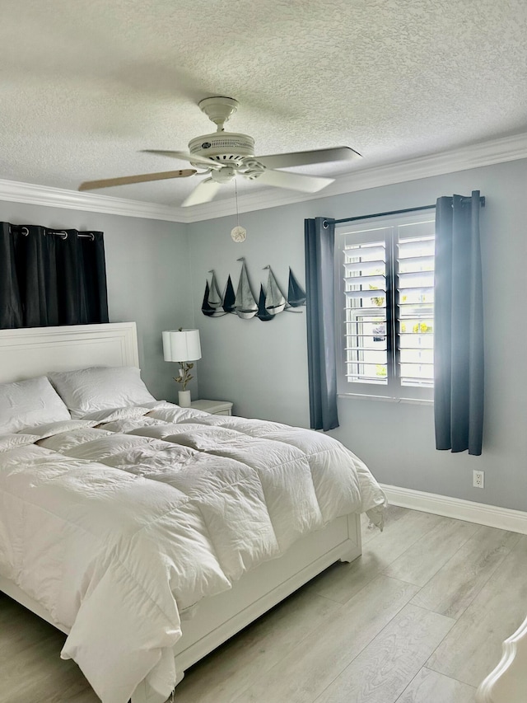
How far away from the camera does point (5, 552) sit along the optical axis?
252 centimetres

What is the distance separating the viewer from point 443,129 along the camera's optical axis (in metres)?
3.15

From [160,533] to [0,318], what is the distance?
8.23ft

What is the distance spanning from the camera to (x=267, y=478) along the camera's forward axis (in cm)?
262

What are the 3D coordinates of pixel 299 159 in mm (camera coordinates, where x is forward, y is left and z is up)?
(2455, -161, 863)

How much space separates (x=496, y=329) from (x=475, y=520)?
1.30 m

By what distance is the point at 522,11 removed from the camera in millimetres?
1883

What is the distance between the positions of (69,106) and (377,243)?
2.32 meters

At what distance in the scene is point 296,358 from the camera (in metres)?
4.62

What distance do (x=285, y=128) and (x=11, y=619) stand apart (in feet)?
9.65

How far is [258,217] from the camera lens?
475cm

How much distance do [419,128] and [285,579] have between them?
8.40ft

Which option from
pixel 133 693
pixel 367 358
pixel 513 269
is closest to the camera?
pixel 133 693

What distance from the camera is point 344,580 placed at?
9.78ft

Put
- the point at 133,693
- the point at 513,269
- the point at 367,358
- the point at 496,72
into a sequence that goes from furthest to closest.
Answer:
the point at 367,358 → the point at 513,269 → the point at 496,72 → the point at 133,693

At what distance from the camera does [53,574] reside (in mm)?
2229

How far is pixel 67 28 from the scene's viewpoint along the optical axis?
1868 mm

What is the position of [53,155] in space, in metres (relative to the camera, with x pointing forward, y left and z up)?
(3.34, 1.29, 1.20)

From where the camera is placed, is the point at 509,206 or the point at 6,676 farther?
the point at 509,206

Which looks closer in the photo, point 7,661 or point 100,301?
point 7,661

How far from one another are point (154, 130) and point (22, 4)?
125 centimetres

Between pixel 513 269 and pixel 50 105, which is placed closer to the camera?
pixel 50 105

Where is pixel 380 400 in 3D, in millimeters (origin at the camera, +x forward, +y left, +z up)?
(4113, -884, -366)
